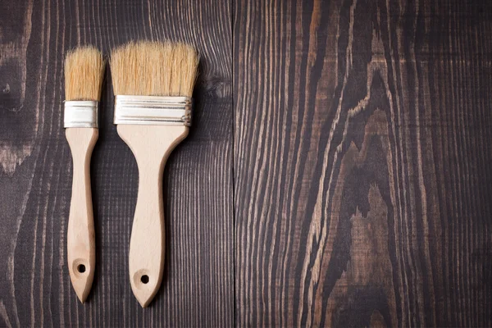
Operator: Between the silver metal ferrule near column 152, row 110 and the wooden brush handle near column 148, row 205, which object is physically bigger?
Robot: the wooden brush handle
Operator: How long is the tan bristle near column 154, row 69, as best you can tell? Report lengths in cm.
Robot: about 6.9 cm
